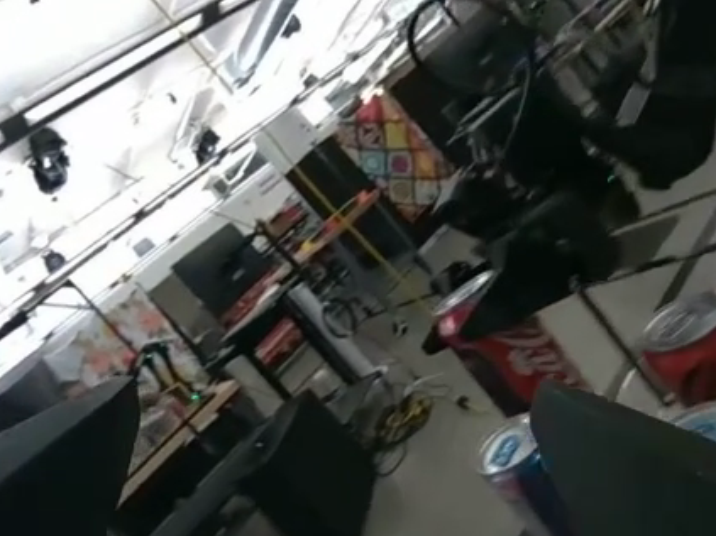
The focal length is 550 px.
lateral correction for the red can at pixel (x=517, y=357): Right
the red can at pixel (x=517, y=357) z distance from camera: 39 centimetres
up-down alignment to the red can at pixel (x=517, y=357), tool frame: 11 centimetres down
